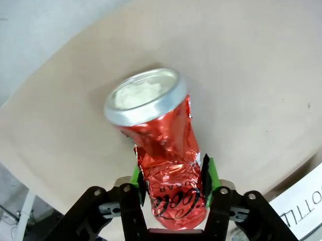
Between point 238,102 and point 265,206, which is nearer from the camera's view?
point 265,206

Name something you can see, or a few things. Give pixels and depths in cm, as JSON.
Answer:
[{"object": "crumpled red can", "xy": [161, 160], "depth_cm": 11.6}]

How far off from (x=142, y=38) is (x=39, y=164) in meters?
0.125

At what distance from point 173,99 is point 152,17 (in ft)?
0.192

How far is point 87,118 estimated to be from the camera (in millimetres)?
124

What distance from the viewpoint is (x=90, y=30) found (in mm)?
101

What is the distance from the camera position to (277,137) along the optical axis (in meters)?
0.183

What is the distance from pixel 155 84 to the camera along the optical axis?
0.110m

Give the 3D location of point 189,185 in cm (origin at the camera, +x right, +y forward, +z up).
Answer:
(1.9, 12.0, -4.4)

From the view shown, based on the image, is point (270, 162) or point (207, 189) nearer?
point (207, 189)

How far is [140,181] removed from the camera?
0.393ft

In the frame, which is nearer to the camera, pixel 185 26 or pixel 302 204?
pixel 185 26

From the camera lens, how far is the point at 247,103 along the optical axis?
0.153 m

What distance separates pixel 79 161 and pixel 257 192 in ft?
0.433

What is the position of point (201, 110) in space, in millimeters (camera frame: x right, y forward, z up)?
(32, 144, 8)

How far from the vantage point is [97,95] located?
120mm

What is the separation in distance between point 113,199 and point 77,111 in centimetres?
6.4

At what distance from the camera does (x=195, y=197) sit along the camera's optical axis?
0.122 meters
